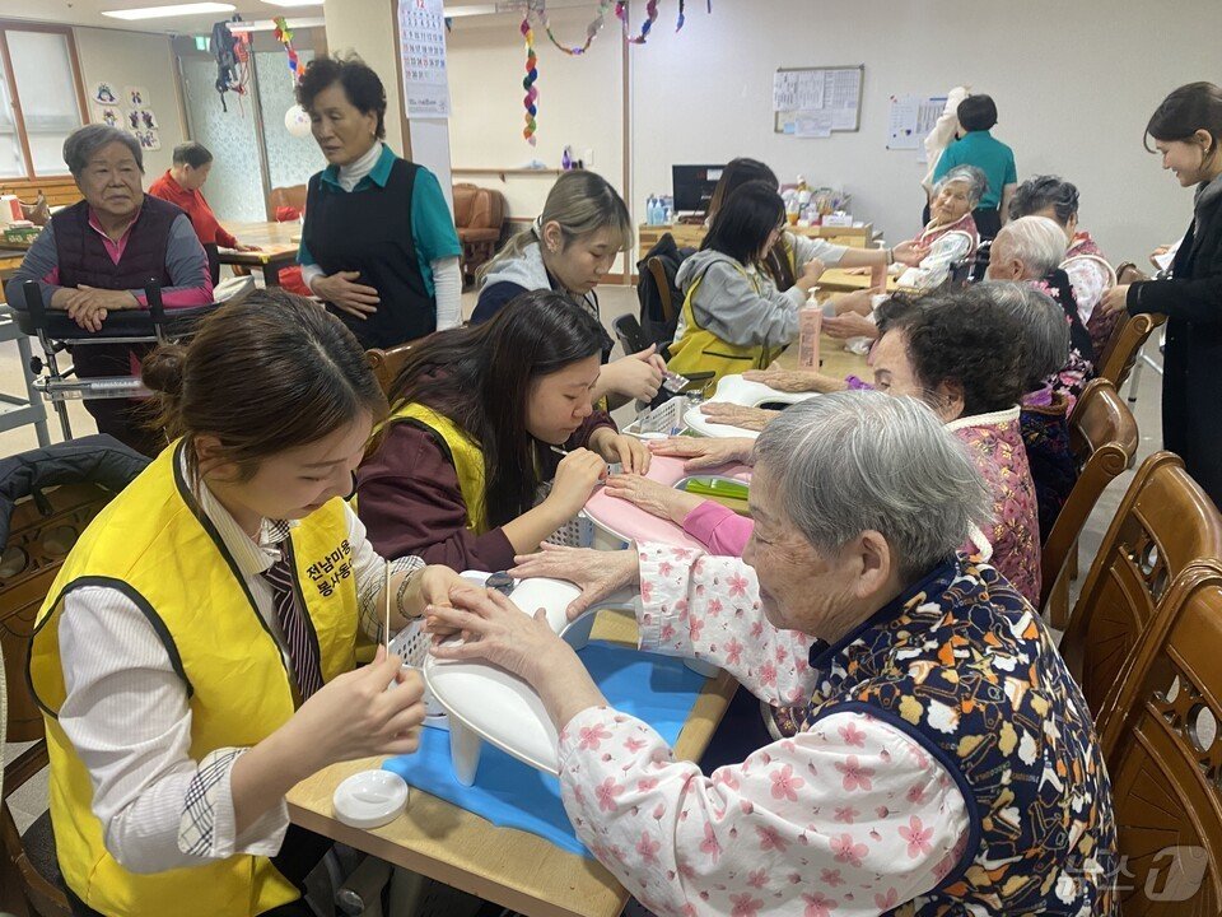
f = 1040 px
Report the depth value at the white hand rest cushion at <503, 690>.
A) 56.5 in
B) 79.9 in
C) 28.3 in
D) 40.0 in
D) 40.0 in
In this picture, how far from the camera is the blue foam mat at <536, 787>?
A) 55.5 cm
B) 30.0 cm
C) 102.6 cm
C) 102.6 cm
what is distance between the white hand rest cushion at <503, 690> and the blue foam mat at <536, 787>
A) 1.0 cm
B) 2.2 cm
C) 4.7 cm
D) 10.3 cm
D) 10.3 cm
